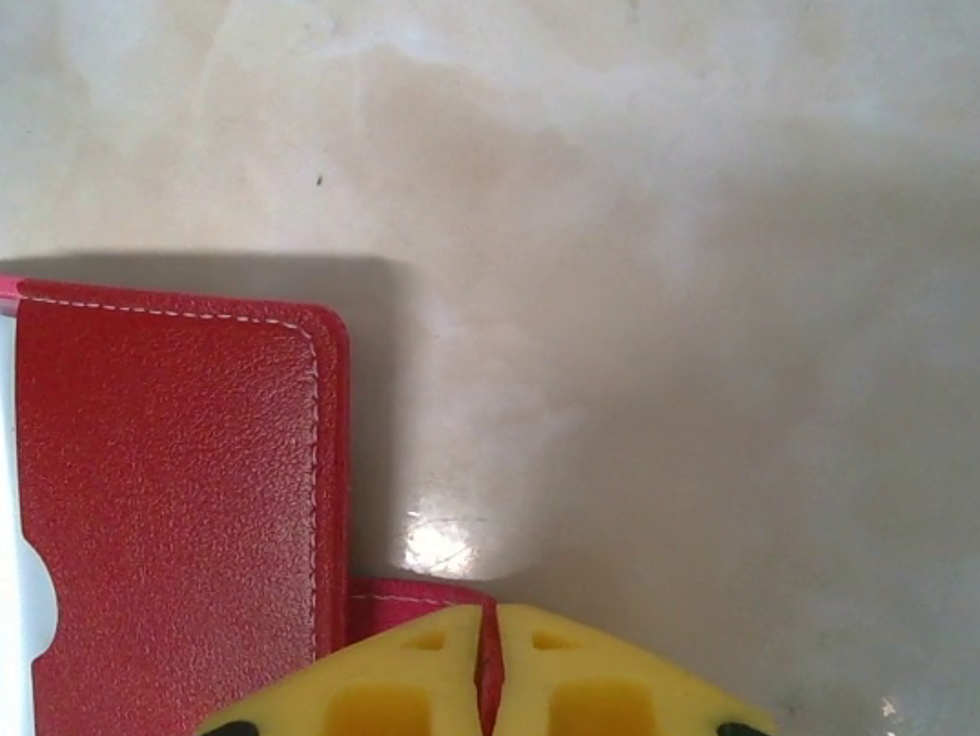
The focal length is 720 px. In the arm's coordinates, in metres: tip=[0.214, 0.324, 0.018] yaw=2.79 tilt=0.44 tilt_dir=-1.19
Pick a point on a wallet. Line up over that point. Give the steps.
Wallet: at (128, 456)
Going straight down, the gripper lands at: (512, 610)
Offset right in the picture ≈ -0.055 m
Offset up in the picture ≈ 0.021 m
Picture right, in the arm's axes = (cos(yaw), sin(yaw)) = (cos(2.79), sin(2.79)) = (-0.939, 0.344)
Picture up, in the arm's axes = (-sin(yaw), cos(yaw)) = (-0.344, -0.939)
Move = offset right × picture right + offset up × picture up = -0.055 × (-0.939, 0.344) + 0.021 × (-0.344, -0.939) = (0.044, -0.039) m
Target = tip + move = (0.214, 0.324) + (0.044, -0.039) = (0.258, 0.285) m
Distance to move = √(0.044² + (-0.039)²) = 0.059 m
Lined up before moving (within 0.02 m)? 0.059 ≥ 0.02, so no
